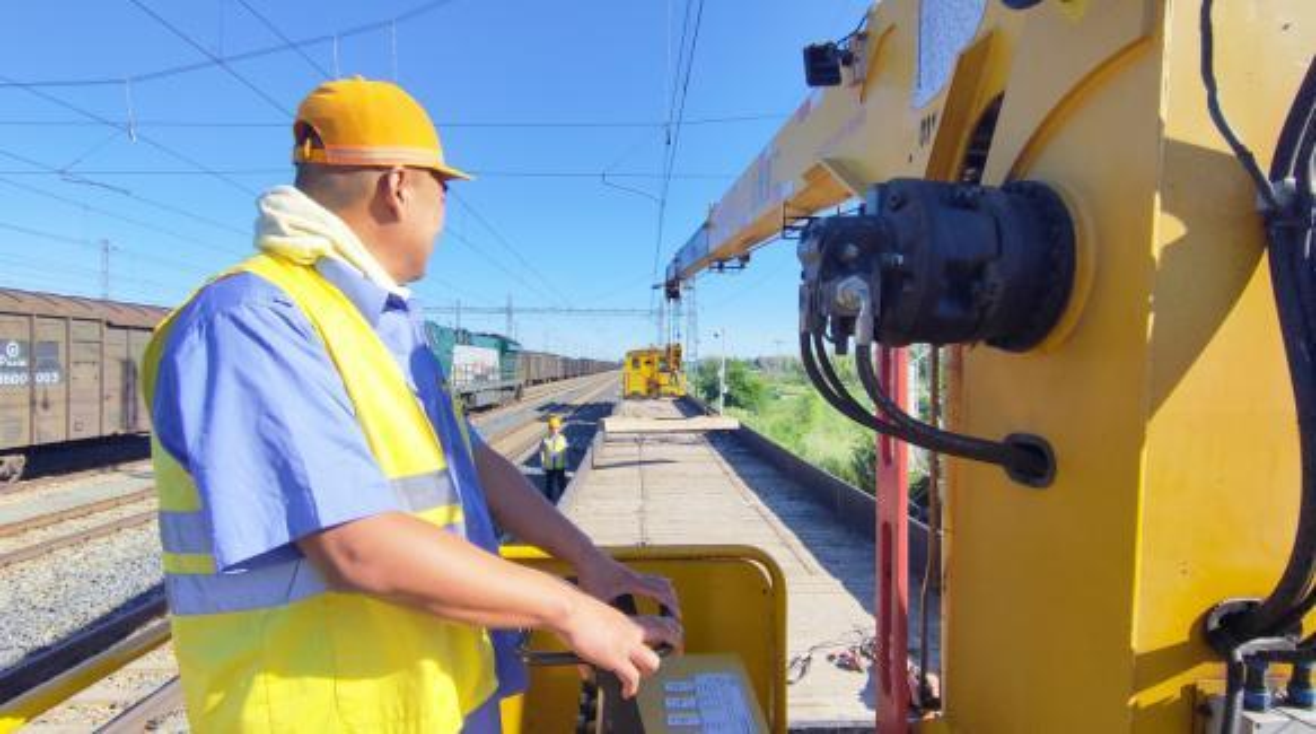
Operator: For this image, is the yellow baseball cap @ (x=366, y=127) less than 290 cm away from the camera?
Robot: yep
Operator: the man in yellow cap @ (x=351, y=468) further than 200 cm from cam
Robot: nope
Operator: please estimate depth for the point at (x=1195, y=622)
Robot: approximately 105.1 cm
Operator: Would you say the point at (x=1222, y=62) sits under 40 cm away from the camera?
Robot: nope
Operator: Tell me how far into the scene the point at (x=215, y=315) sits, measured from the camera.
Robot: approximately 116.6 cm
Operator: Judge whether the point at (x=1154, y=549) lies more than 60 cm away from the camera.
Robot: yep
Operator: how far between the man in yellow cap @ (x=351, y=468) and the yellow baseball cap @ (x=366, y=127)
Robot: approximately 48.6 cm
